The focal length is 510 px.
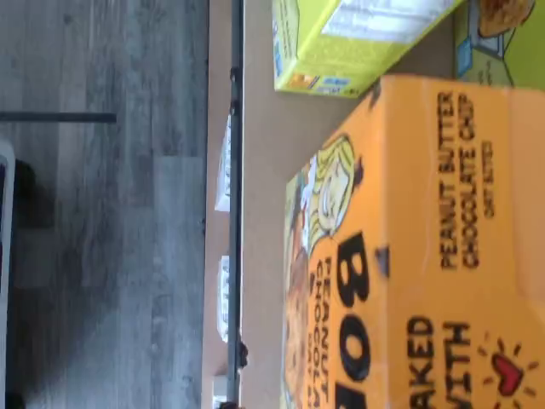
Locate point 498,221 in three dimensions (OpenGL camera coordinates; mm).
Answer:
(56, -2, -131)

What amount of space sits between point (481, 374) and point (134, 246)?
3.002 ft

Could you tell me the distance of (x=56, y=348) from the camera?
934 mm

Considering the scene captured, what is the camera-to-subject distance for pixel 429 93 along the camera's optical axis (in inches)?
5.30

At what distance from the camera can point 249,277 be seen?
0.270 meters

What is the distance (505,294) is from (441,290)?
0.053ft

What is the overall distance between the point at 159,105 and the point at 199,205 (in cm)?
21.7

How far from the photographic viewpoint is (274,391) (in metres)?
0.261

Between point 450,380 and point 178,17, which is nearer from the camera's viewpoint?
point 450,380

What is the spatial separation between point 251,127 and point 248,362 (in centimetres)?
12.5

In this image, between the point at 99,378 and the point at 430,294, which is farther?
the point at 99,378

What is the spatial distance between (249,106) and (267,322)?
0.384ft

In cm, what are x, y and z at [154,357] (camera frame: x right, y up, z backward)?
(-23.2, -26.6, -95.6)

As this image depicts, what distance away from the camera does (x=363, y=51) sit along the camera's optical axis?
9.20 inches

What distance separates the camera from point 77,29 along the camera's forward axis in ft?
3.359

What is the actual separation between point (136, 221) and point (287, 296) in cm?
79.4

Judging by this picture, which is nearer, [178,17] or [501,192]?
[501,192]

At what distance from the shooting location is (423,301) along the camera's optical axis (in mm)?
126

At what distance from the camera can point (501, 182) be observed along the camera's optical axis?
13.3 cm

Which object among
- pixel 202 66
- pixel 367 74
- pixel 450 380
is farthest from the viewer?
pixel 202 66

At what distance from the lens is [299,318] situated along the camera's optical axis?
0.687 feet

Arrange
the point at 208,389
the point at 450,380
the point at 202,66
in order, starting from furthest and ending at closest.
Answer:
the point at 202,66 > the point at 208,389 > the point at 450,380

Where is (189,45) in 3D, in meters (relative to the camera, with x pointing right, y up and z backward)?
(-0.184, 0.342, -1.052)
